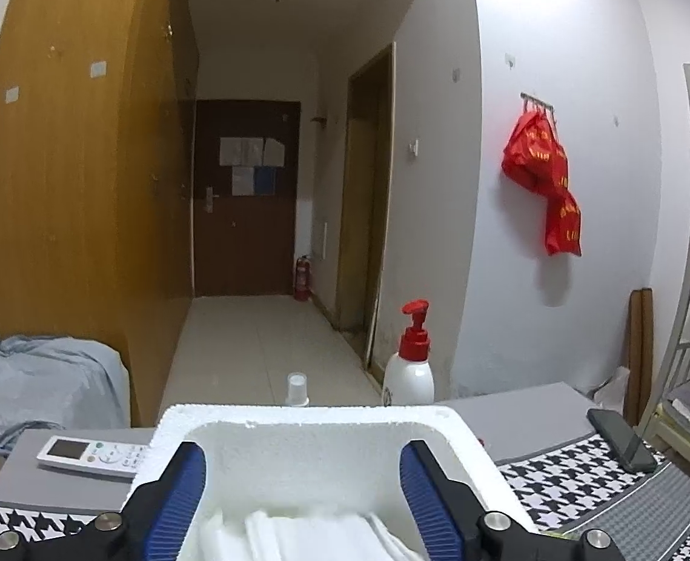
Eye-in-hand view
[request] Can you tell how far the spot at (386, 96) is from the camera, in feet? Round it. Spell it out.
[reply] seven feet
[request] Calculate the distance from the spot at (34, 509) to the spot at (138, 212). In feet, please. Round it. Spell it out.
[reply] five feet
[request] What's the camera depth reading for the spot at (138, 212), in feet? Round it. Spell it out.
[reply] five feet
[request] How much distance separates the camera from the spot at (205, 261), in feet? Round it. Spell it out.
[reply] twelve feet
[request] Tell me which of the spot at (303, 117) and the spot at (34, 509) sits nearer to the lens.
[reply] the spot at (34, 509)
[request] Depth estimate for the spot at (116, 503), please. In feet, please. Round it. Spell it out.
[reply] one foot
